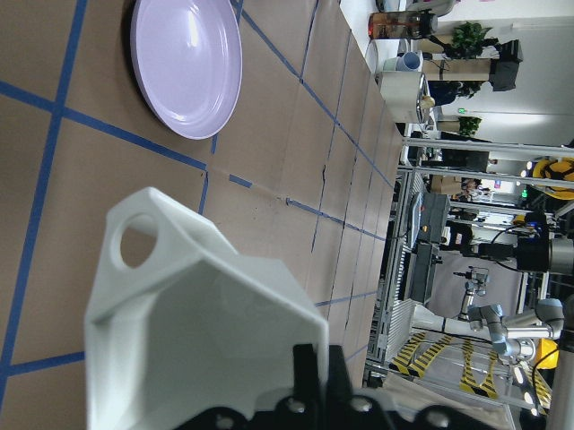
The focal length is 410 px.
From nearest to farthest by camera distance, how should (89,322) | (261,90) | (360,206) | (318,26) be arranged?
1. (89,322)
2. (261,90)
3. (318,26)
4. (360,206)

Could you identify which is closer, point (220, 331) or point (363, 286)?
point (220, 331)

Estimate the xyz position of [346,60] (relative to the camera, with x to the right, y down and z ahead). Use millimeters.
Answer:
(143, -394, 1060)

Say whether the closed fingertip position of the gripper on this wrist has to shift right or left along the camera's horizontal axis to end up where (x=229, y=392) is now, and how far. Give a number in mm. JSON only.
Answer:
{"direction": "left", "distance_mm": 38}

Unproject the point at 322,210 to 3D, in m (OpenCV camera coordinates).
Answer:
(0.081, -0.009, 1.058)

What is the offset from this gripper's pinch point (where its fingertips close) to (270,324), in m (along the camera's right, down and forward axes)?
(-0.021, -0.011, 0.016)

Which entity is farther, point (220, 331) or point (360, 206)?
point (360, 206)

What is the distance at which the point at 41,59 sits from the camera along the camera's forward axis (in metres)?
0.35

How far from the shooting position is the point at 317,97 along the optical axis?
920mm

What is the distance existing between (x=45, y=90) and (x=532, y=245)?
88.4 centimetres

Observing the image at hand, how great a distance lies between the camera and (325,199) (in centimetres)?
106.0

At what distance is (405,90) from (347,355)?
39.53 inches

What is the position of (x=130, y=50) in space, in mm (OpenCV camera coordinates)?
(-168, -172, 434)

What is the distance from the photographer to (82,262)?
42.0 centimetres

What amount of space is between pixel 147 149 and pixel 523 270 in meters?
0.78

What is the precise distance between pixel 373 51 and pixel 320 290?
97.1 cm

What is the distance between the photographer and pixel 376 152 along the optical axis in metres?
1.49

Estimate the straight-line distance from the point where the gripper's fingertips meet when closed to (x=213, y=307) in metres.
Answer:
0.06

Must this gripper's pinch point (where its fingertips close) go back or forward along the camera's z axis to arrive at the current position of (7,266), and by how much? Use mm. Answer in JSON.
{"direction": "forward", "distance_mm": 191}

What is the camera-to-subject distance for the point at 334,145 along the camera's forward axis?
107.4cm

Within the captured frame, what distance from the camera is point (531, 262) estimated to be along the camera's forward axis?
85.6 centimetres

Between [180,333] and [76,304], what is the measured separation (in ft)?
0.97

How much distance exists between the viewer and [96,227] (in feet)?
1.41

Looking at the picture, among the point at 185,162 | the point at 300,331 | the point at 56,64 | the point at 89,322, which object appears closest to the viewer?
the point at 89,322

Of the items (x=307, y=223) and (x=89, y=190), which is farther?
(x=307, y=223)

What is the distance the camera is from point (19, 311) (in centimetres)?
36.6

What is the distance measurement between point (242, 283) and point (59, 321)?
340 mm
